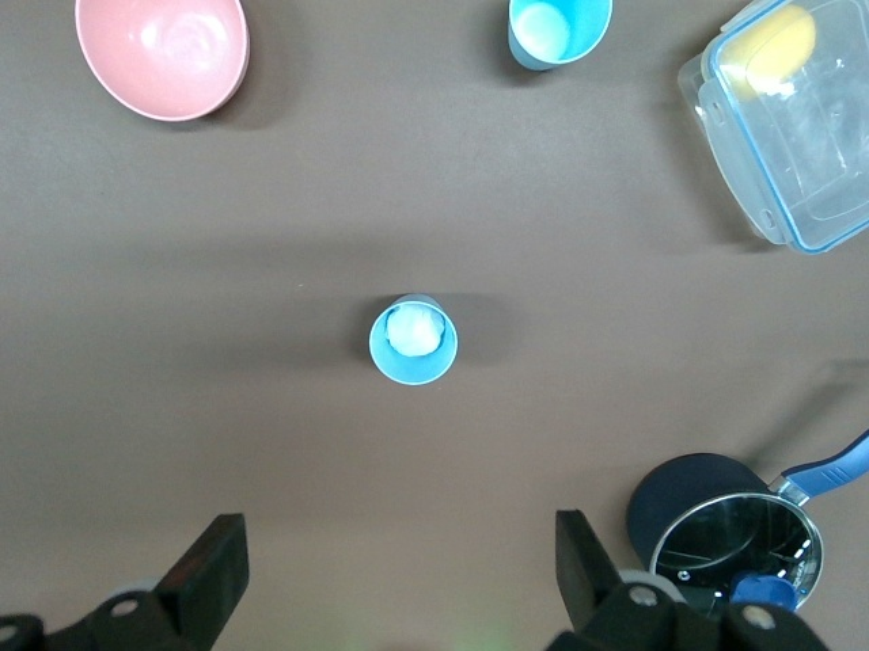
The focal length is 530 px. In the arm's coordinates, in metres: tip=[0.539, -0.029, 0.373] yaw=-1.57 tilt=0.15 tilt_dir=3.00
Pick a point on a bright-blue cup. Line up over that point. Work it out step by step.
Bright-blue cup: pixel (553, 33)
Spot straight below the gripper: (430, 291)
Gap right in the image: about 0.110 m
Gap up in the image: about 0.231 m
Image right, in the arm's axes = (cos(yaw), sin(yaw)) = (cos(-1.57), sin(-1.57)) = (0.001, -1.000)
Image up, in the arm's axes = (-sin(yaw), cos(yaw)) = (1.000, 0.001)
Move = gap right * image right + gap up * image up = 0.110 * (0.001, -1.000) + 0.231 * (1.000, 0.001) = (0.231, -0.110) m
Target = tip + move = (0.539, -0.029) + (0.231, -0.110) = (0.770, -0.139) m
Distance to move = sqrt(0.231^2 + (-0.110)^2) = 0.256 m
Lined up already (within 0.02 m)? 0.256 >= 0.02, so no
